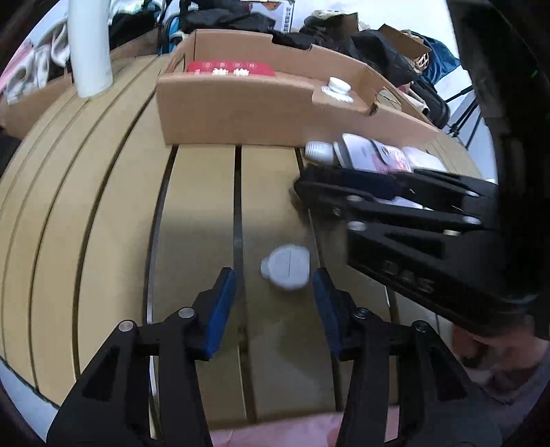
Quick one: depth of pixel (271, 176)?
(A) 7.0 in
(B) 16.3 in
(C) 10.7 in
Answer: (A)
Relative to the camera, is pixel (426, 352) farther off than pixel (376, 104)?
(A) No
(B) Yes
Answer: (A)
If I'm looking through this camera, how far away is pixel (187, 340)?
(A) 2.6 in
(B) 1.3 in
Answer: (A)
